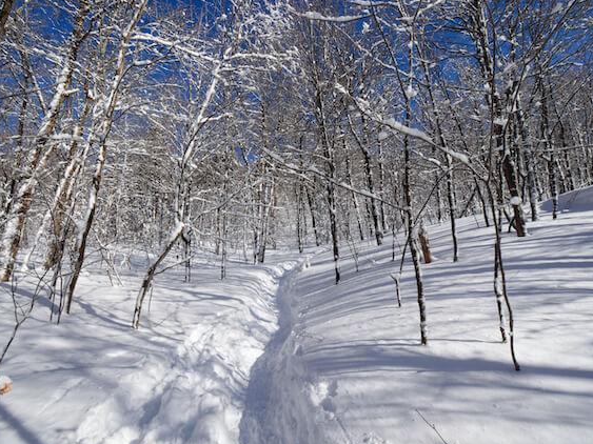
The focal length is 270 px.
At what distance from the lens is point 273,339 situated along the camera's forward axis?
4650 millimetres

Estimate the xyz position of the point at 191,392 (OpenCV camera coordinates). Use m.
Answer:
(-1.15, 1.86, 2.86)

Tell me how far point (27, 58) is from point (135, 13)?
379cm

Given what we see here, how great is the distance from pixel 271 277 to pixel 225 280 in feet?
9.00

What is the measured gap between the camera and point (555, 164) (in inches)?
377

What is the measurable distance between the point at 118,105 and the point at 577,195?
13607 millimetres

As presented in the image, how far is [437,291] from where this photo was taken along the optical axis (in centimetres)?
410

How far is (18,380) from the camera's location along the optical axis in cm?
227

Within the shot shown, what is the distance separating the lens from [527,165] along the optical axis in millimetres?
9815

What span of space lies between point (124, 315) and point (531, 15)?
6.32 m

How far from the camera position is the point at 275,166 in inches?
107

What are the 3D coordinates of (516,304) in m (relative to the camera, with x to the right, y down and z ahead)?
(2.39, 0.90, 3.05)

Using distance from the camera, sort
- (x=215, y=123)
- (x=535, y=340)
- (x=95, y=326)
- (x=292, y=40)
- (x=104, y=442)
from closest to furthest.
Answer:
(x=104, y=442), (x=535, y=340), (x=95, y=326), (x=215, y=123), (x=292, y=40)

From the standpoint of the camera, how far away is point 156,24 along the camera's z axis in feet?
14.6

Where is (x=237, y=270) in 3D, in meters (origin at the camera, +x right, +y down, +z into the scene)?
(-2.47, 2.02, 10.94)

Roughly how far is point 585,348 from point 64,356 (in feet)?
15.7

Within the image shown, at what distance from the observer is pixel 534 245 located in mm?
4950

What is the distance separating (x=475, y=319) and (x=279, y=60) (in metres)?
5.35

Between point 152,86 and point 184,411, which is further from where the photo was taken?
point 152,86

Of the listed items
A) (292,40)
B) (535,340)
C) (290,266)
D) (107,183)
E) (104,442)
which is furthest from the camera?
(290,266)

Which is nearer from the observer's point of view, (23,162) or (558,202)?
(23,162)

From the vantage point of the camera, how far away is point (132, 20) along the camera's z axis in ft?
13.0

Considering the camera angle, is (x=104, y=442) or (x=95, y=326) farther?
(x=95, y=326)
